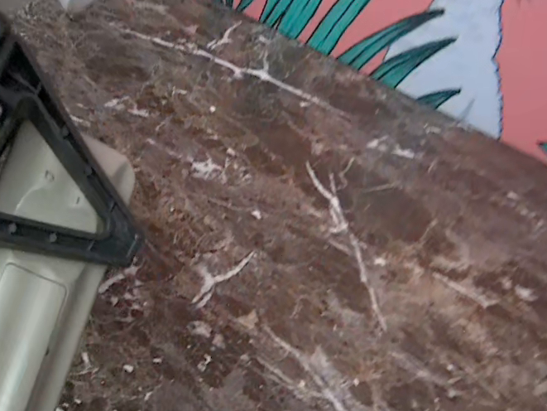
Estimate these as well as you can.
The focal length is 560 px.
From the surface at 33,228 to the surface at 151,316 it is 8.3 inches.
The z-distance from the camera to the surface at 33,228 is 6.9 inches.
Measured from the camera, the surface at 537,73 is 24.9 inches away.
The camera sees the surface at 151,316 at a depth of 14.8 inches.
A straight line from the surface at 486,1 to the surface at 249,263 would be 14.1 inches long.
